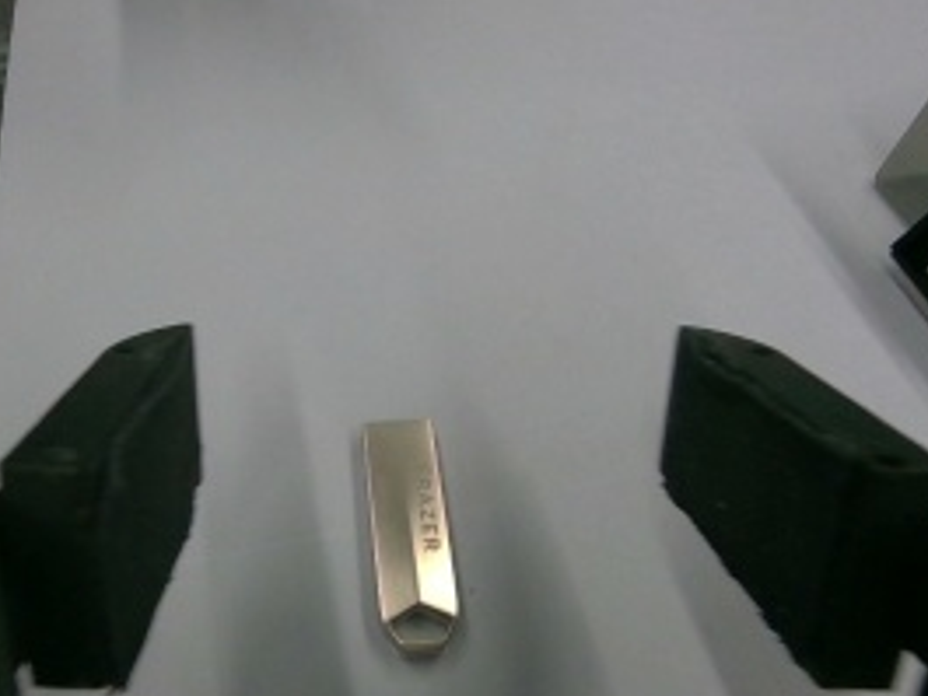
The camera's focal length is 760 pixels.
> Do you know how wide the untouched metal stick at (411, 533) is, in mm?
12 millimeters
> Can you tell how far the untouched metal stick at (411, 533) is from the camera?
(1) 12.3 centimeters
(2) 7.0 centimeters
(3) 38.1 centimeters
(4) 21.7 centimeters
(1) 12.3 centimeters
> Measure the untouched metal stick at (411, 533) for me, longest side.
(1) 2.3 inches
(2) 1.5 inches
(2) 1.5 inches
